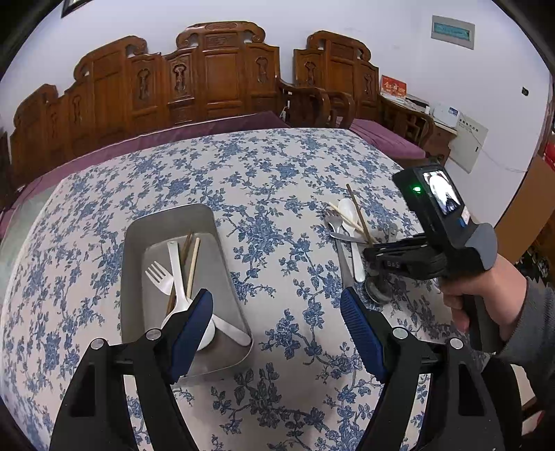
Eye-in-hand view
[INFO] the surface at (300,137) distance from viewpoint (centimeters): 60.4
[INFO] the surface at (382,71)/the metal tray at (135,250) closer to camera: metal tray at (135,250)
[INFO] distance camera to the surface at (322,384) (centimeters): 17.5
[INFO] the surface at (383,287) depth estimate (centimeters): 25.4
[INFO] the surface at (409,320) depth (from camera) (centimeters): 22.6
[INFO] the surface at (257,351) distance from viewpoint (centimeters): 19.9
